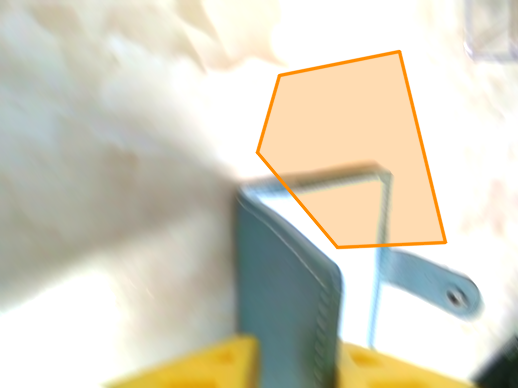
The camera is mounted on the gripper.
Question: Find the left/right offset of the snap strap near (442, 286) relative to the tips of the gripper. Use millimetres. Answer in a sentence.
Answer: Measured sideways from the fingers, the position of the snap strap near (442, 286) is 70 mm to the right.

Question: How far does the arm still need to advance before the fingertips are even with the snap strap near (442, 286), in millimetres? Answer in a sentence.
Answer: Along the tool axis, the snap strap near (442, 286) sits beyond the tool tip by 82 mm.

